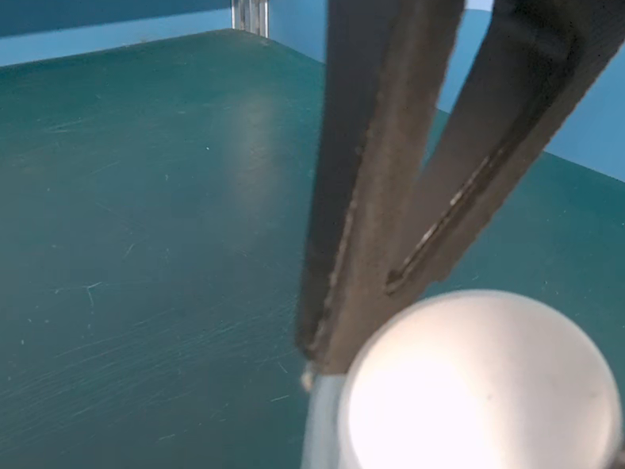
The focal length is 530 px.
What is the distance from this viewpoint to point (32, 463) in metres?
0.248

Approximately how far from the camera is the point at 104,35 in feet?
2.116

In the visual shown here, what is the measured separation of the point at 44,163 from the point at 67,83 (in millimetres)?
134

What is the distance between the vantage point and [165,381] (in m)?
0.282

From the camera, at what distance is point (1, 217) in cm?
38.2

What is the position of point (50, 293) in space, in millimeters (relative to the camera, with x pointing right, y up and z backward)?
(-130, -31, -330)

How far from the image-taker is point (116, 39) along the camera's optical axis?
65.5 centimetres

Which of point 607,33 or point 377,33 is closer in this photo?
point 377,33

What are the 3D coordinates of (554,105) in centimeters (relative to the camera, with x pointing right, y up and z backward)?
(4.1, 2.1, -8.6)

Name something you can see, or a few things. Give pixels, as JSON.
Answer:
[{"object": "white bottle cap", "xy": [480, 446]}]

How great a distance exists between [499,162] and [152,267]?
0.944 feet

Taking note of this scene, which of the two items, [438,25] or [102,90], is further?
[102,90]

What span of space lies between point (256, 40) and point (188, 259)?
412 mm

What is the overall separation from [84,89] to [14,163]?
0.129 meters

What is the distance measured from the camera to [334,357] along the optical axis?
86 millimetres

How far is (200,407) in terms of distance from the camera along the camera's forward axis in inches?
10.62

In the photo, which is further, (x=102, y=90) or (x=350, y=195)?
(x=102, y=90)

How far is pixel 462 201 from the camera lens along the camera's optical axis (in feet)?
0.298
